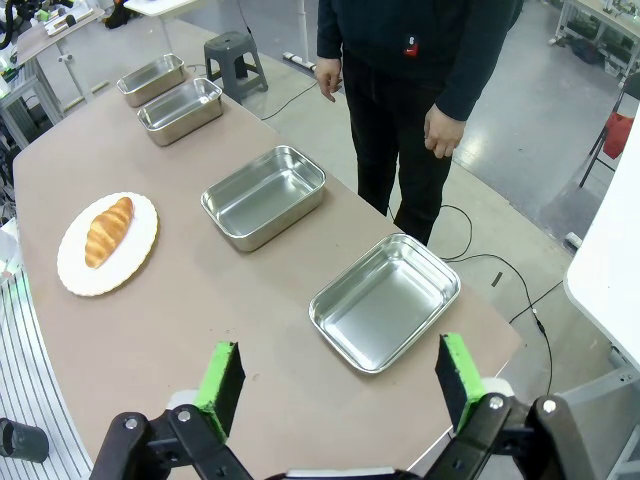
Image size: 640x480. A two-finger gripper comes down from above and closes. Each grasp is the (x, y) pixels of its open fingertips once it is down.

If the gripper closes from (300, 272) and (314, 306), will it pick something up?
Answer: No

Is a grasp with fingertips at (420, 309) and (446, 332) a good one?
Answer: Yes

